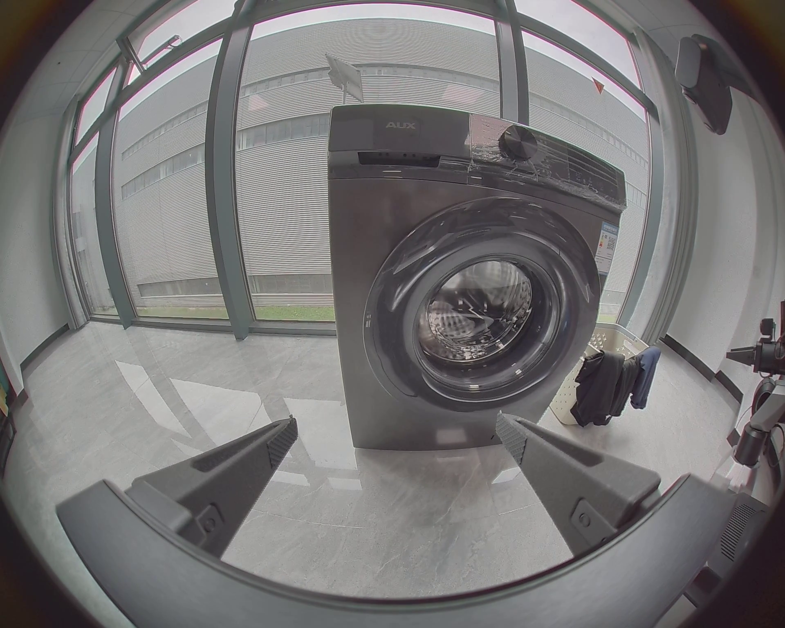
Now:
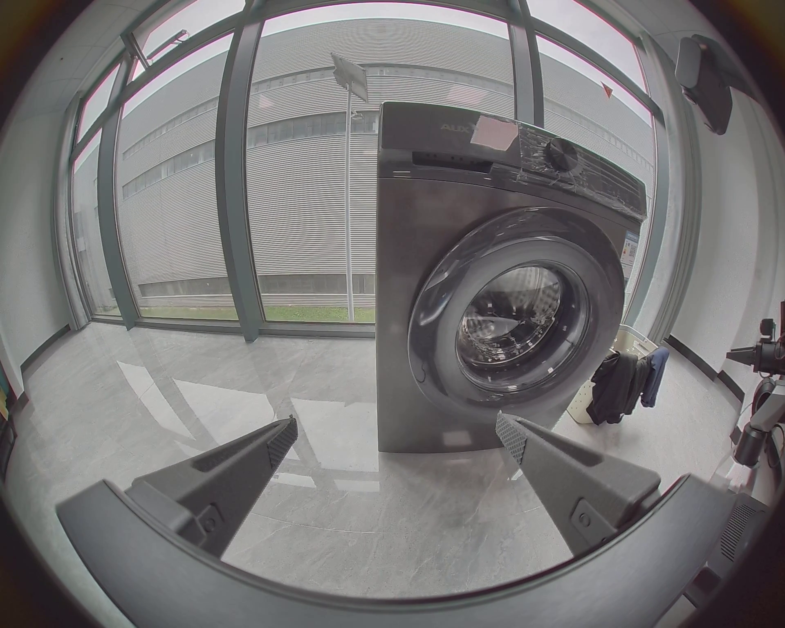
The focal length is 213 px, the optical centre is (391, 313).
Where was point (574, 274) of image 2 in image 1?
[540, 269]
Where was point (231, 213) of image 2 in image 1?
[221, 214]
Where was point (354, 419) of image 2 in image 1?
[333, 415]
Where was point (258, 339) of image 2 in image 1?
[248, 337]
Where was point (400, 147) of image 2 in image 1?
[346, 148]
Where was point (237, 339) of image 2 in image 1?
[228, 337]
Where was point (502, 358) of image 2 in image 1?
[472, 357]
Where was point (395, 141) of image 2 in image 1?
[341, 142]
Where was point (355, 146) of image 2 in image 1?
hidden
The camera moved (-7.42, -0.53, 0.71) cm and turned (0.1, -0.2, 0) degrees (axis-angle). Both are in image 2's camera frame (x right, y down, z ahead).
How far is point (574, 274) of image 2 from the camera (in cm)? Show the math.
Match in image 1: (540, 269)
Lens distortion: too large to triangulate
Depth by eye ≈ 31.0 cm
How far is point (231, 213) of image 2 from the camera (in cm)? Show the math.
Match in image 1: (221, 214)
Lens distortion: too large to triangulate
Depth by eye ≈ 83.9 cm
